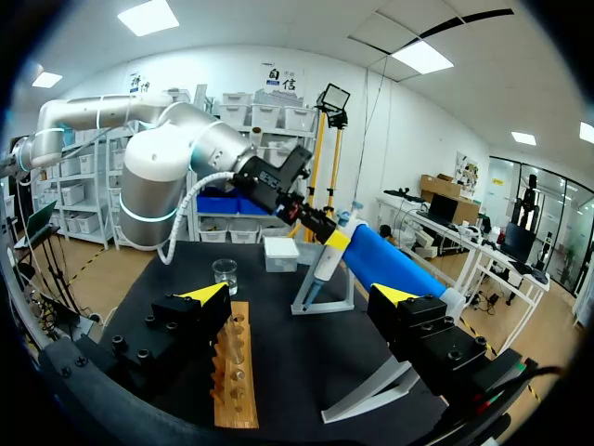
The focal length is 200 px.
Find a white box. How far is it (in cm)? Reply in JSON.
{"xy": [281, 251], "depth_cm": 62.1}
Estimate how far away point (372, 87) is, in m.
2.242
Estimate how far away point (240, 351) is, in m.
0.238
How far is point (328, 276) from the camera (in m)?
0.324
